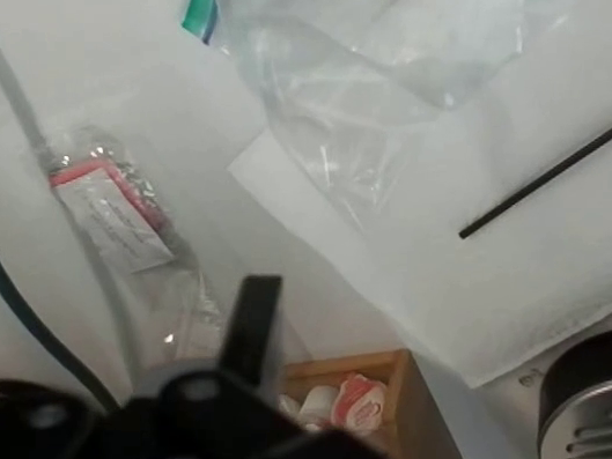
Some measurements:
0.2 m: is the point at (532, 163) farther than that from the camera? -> Yes
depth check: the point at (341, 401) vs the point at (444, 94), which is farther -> The point at (341, 401)
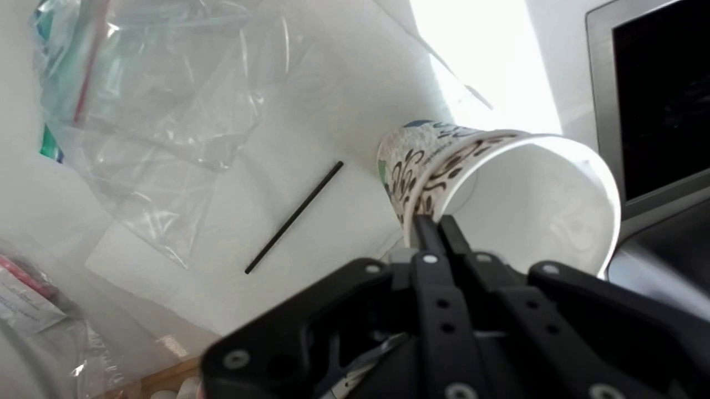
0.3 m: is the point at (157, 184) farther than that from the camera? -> No
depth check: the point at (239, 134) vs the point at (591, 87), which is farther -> The point at (591, 87)
